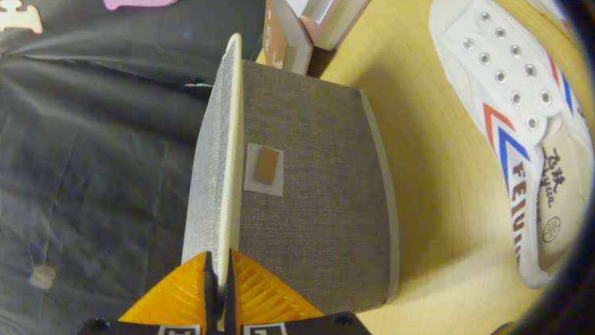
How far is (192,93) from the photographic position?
991mm

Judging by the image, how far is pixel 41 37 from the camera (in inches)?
23.07

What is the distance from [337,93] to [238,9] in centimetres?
73.5

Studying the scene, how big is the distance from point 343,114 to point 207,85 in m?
0.94

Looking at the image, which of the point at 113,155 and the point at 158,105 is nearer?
the point at 113,155

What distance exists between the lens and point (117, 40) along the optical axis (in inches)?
29.48

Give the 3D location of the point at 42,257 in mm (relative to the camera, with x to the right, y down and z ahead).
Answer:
(-827, 394, 526)

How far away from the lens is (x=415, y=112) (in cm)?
25.1

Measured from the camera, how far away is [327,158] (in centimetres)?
21.5

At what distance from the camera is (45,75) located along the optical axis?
0.69 m

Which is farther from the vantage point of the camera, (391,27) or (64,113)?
(64,113)

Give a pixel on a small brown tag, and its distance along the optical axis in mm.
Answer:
(266, 167), 182 mm

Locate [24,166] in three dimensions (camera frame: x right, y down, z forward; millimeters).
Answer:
(-994, 20, 576)

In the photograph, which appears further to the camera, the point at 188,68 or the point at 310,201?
the point at 188,68

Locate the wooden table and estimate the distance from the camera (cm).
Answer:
[422,230], 22.3 cm

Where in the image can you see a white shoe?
[507,109]

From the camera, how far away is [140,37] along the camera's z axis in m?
0.77

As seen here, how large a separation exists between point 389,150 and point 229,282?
0.23 metres

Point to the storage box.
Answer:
(319, 205)

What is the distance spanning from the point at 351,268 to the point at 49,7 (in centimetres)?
127.7

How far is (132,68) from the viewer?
0.87m
